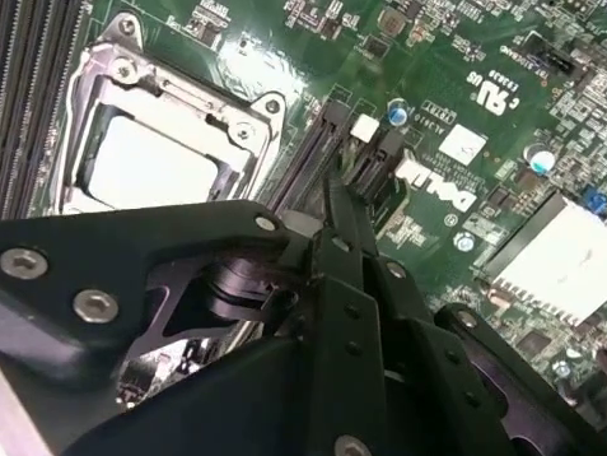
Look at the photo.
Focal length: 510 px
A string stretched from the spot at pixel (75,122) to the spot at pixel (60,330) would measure fourteen centimetres.
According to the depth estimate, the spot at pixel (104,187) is twenty centimetres from the camera.
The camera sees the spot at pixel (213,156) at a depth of nineteen centimetres.
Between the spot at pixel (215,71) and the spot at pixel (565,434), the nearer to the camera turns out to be the spot at pixel (565,434).
